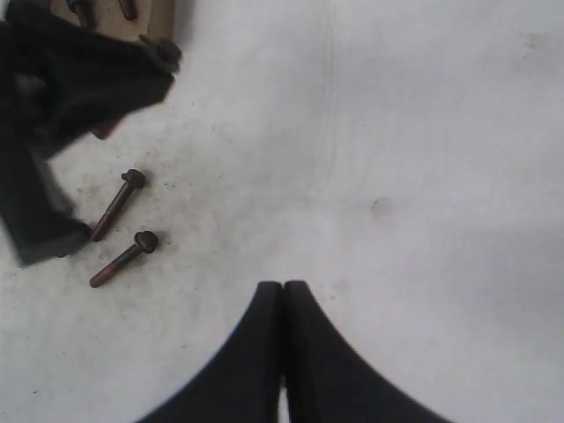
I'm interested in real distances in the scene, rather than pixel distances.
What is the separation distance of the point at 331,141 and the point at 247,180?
0.07 m

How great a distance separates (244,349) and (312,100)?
10.95 inches

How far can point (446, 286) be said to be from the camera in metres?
0.29

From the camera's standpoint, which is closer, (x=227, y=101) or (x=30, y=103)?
(x=30, y=103)

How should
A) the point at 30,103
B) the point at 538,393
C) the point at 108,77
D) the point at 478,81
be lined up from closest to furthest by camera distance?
the point at 30,103 → the point at 108,77 → the point at 538,393 → the point at 478,81

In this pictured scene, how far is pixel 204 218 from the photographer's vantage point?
358 mm

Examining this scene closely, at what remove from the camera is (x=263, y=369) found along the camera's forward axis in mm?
74

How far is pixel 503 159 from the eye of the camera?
0.29m

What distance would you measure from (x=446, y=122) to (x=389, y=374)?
0.18 metres

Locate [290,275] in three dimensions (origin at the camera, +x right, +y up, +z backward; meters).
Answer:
(0.005, -0.064, -0.328)

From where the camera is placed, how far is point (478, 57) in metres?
0.30

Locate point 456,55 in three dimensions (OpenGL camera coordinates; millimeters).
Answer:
(122, 95, -307)

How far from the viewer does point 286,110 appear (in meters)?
0.34

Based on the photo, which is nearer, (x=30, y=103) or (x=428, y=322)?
(x=30, y=103)

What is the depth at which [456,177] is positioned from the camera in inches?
11.72

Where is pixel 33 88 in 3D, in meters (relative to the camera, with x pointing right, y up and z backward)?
(-0.095, 0.039, -0.166)

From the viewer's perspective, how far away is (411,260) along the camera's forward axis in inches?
11.85

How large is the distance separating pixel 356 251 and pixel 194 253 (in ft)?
0.44

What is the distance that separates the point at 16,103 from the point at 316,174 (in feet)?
0.69

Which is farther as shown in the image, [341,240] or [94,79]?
[341,240]

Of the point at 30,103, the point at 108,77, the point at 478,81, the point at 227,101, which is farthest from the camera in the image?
the point at 227,101

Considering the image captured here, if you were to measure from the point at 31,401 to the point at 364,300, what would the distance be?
0.32m

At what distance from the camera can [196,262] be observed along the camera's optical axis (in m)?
0.36
